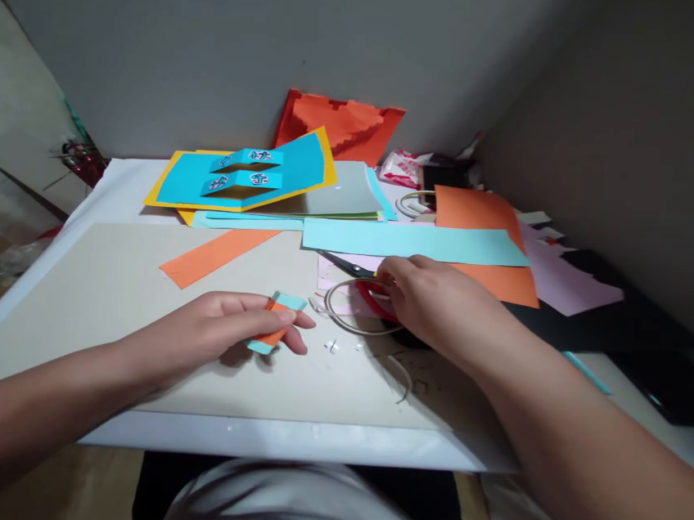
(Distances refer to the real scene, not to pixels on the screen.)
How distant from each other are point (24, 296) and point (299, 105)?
0.540 metres

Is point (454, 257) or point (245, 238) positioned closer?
point (245, 238)

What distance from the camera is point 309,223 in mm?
377

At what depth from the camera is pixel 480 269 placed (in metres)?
0.381

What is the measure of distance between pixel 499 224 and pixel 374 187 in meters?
0.197

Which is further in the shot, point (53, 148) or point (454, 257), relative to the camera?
point (53, 148)

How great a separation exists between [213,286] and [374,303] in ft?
0.599

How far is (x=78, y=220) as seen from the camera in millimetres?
286

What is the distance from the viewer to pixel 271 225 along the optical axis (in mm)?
354

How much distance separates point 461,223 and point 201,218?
0.381 m

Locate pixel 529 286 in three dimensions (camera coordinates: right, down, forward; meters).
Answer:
(0.201, 0.041, 0.382)

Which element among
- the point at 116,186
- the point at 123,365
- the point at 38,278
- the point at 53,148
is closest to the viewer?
the point at 123,365

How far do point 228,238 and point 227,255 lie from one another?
40mm

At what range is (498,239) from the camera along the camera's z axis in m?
0.429

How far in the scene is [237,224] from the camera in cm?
33.9

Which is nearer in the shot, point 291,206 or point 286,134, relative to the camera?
point 291,206

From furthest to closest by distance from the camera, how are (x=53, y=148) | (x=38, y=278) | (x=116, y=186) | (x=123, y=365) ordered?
(x=53, y=148), (x=116, y=186), (x=38, y=278), (x=123, y=365)

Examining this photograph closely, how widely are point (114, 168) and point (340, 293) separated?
0.552m

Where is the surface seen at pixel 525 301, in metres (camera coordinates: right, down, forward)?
(0.187, 0.061, 0.364)

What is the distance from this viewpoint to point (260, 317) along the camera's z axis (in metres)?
0.153

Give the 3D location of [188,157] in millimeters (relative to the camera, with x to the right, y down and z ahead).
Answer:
(-284, -254, 406)

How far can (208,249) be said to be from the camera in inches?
11.58

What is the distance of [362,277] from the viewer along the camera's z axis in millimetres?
330
